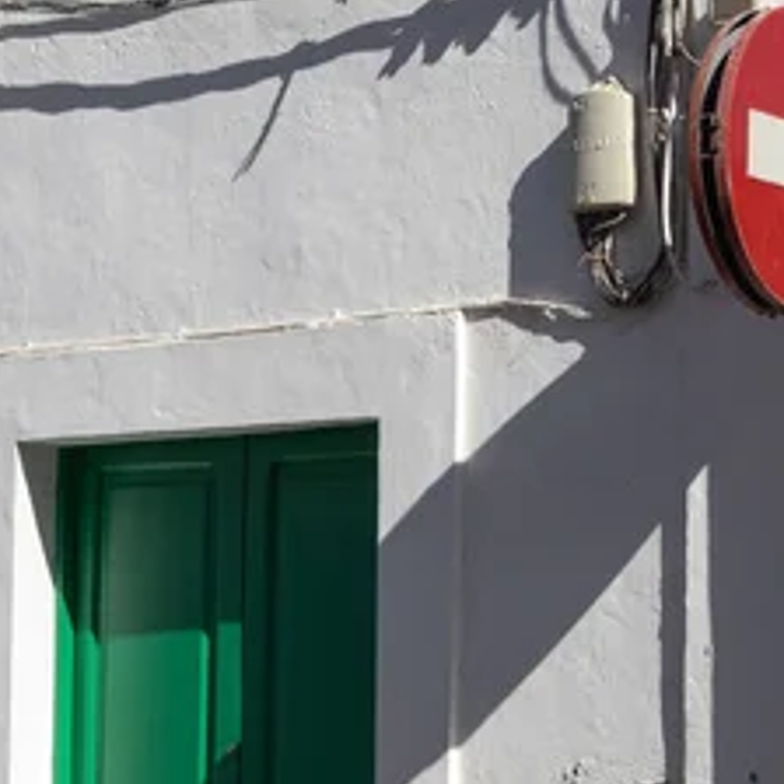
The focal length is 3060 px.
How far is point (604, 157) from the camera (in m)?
6.988
